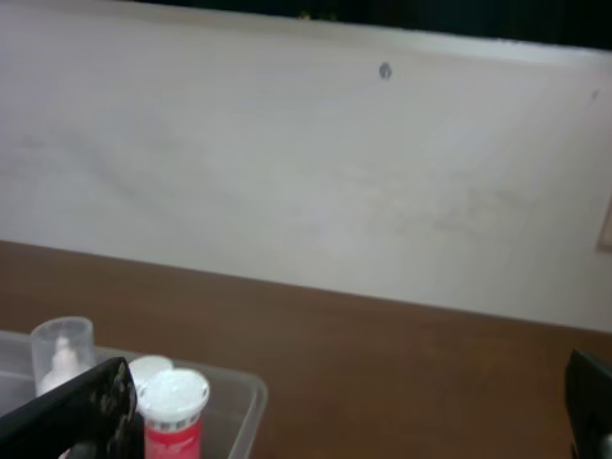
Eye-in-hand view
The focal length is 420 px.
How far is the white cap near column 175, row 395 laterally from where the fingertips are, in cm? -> Left 8.0 centimeters
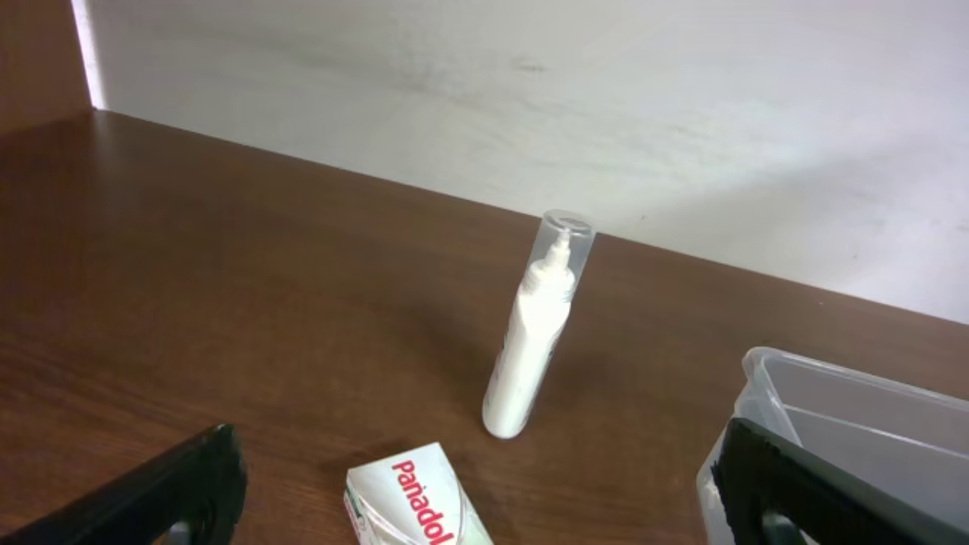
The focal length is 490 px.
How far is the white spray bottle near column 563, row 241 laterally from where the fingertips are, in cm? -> Right 4.1 centimeters
